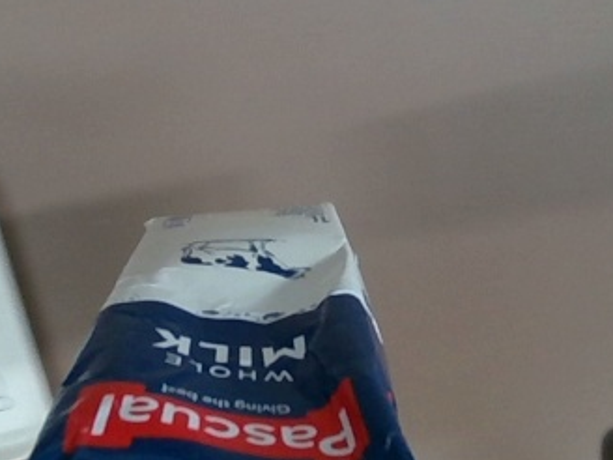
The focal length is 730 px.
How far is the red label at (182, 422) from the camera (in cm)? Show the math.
True span ≈ 5.1 cm
Opposite edges: (68, 422), (363, 422)
Span in the image = 363 − 68 = 295 px
Depth = focal length × true span / span in the image = 730 × 5.1 / 295 = 12.6 cm
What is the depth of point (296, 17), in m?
0.438
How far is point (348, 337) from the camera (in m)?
0.164
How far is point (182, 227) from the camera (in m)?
0.234
